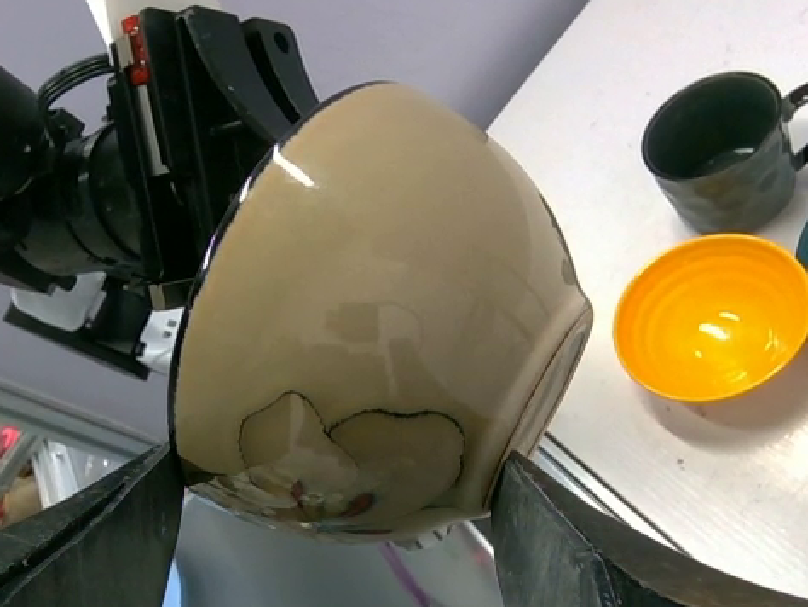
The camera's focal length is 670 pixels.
1. Is the gripper's left side, from the camera's view, the side facing the dark mug?
no
2. Where should a robot be, right or left of the dark mug, to push it away from the side edge of the picture it's nearest?
right
